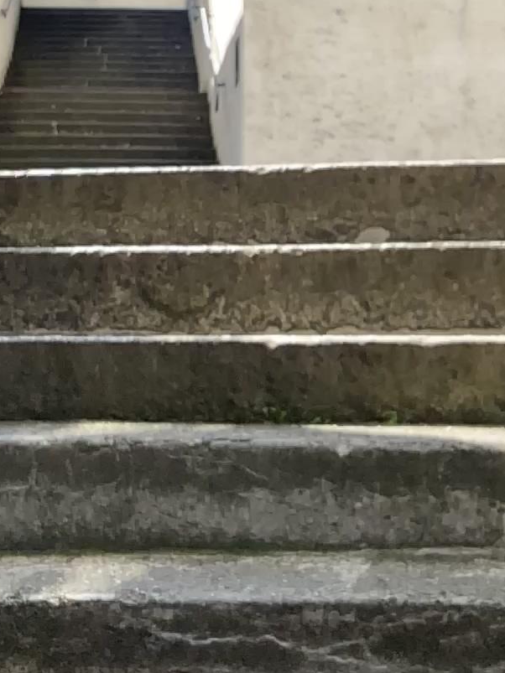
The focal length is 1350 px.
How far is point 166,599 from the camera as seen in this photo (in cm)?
168

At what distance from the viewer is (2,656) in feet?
5.53

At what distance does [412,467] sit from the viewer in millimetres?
1964

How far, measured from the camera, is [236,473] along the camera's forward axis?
6.50ft

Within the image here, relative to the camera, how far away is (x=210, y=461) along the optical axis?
198cm

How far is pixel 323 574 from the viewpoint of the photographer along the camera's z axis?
1.78m
